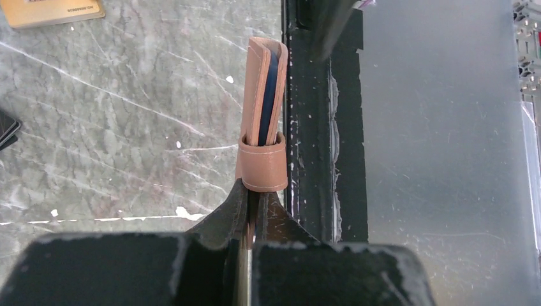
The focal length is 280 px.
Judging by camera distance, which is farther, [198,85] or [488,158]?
[488,158]

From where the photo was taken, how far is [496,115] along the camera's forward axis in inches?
20.41

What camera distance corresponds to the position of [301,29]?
397 mm

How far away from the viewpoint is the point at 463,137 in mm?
482

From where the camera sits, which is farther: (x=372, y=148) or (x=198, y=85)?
(x=372, y=148)

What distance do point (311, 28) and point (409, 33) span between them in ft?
0.629

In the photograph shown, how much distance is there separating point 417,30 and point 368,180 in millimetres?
283

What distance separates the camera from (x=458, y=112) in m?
0.485

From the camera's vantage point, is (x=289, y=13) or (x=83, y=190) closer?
(x=83, y=190)

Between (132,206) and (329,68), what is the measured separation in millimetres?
318

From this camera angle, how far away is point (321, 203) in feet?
1.244

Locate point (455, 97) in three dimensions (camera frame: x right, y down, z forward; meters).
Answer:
(0.331, -0.103, 0.487)

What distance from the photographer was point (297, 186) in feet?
1.219

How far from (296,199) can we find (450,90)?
13.85 inches

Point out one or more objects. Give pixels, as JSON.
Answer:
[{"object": "orange-gold card", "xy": [51, 9]}]

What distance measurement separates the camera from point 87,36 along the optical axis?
0.308 metres

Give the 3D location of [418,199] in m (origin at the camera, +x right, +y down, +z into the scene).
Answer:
(0.236, 0.072, 0.434)

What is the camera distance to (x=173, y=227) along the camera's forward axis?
318 mm
